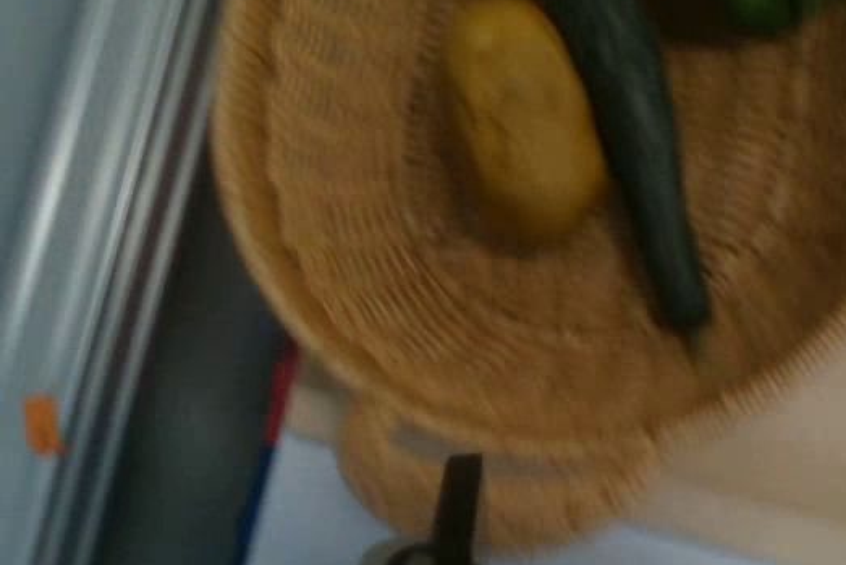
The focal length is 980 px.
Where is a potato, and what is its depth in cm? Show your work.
Position in the image: (515, 96)
Edge pixels: (459, 135), (587, 100)
Apparent span = √((587 - 459)² + (135 - 100)²) = 133 px
True span ≈ 5.0 cm
Distance = focal length · true span / apparent span = 980 · 5.0 / 133 = 36.8 cm
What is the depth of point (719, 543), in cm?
39.4
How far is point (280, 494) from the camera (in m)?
0.425
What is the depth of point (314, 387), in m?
0.426
